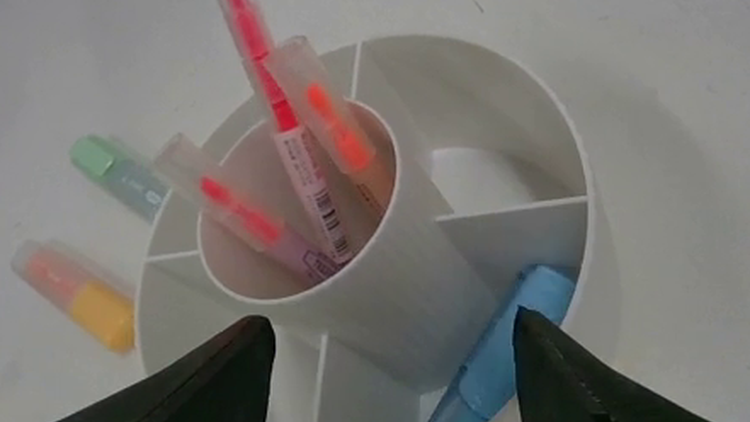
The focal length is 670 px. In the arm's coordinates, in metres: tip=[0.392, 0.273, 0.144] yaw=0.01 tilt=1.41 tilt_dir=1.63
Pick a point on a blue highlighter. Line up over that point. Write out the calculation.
Blue highlighter: at (483, 385)
Spot straight below the gripper: (473, 407)
Offset right in the picture: about 0.004 m
Offset up in the picture: about 0.006 m
Picture right, in the arm's axes = (cos(yaw), sin(yaw)) = (cos(0.01), sin(0.01)) = (1.000, 0.010)
Picture up, in the arm's axes = (-sin(yaw), cos(yaw)) = (-0.010, 1.000)
Move = offset right * picture right + offset up * picture up = 0.004 * (1.000, 0.010) + 0.006 * (-0.010, 1.000) = (0.004, 0.006) m
Target = tip + move = (0.392, 0.273) + (0.004, 0.006) = (0.396, 0.279) m
Length of the move = sqrt(0.004^2 + 0.006^2) = 0.007 m
Already lined up (within 0.02 m)? 0.007 < 0.02, so yes
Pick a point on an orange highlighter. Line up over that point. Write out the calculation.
Orange highlighter: at (295, 65)
Spot straight below the gripper: (473, 407)
Offset right in the picture: about -0.020 m
Offset up in the picture: about 0.071 m
Picture right, in the arm's axes = (cos(yaw), sin(yaw)) = (cos(0.01), sin(0.01)) = (1.000, 0.010)
Picture up, in the arm's axes = (-sin(yaw), cos(yaw)) = (-0.010, 1.000)
Move = offset right * picture right + offset up * picture up = -0.020 * (1.000, 0.010) + 0.071 * (-0.010, 1.000) = (-0.021, 0.071) m
Target = tip + move = (0.392, 0.273) + (-0.021, 0.071) = (0.371, 0.344) m
Length of the move = sqrt((-0.021)^2 + 0.071^2) = 0.074 m
Already lined up (within 0.02 m)? 0.074 >= 0.02, so no
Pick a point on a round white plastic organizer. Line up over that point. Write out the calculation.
Round white plastic organizer: at (478, 133)
Spot straight below the gripper: (473, 407)
Offset right in the picture: about 0.006 m
Offset up in the picture: about 0.108 m
Picture right, in the arm's axes = (cos(yaw), sin(yaw)) = (cos(0.01), sin(0.01)) = (1.000, 0.010)
Picture up, in the arm's axes = (-sin(yaw), cos(yaw)) = (-0.010, 1.000)
Move = offset right * picture right + offset up * picture up = 0.006 * (1.000, 0.010) + 0.108 * (-0.010, 1.000) = (0.005, 0.108) m
Target = tip + move = (0.392, 0.273) + (0.005, 0.108) = (0.397, 0.381) m
Length of the move = sqrt(0.005^2 + 0.108^2) = 0.108 m
Already lined up (within 0.02 m)? 0.108 >= 0.02, so no
